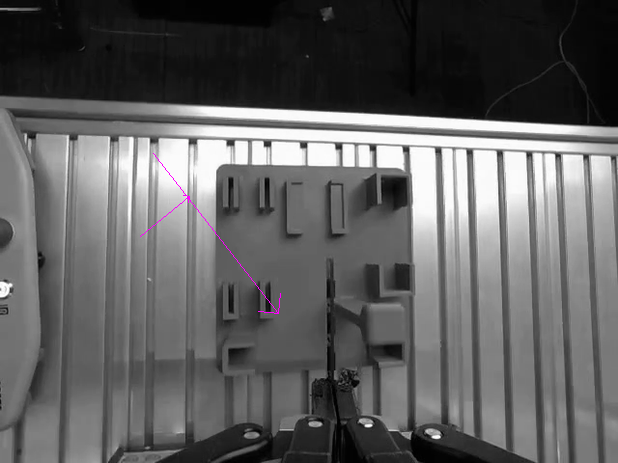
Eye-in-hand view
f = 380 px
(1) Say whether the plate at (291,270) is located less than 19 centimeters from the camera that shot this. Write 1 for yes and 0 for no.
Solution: 0
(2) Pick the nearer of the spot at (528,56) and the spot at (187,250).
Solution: The spot at (187,250)
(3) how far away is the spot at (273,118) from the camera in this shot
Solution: Approx. 41.7 centimeters
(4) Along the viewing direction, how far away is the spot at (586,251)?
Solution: Approx. 46.5 centimeters
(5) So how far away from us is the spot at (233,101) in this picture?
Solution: Approx. 120.2 centimeters
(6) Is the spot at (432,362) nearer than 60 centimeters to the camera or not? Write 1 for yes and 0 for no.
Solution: 1
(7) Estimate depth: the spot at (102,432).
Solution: Approx. 37.5 centimeters
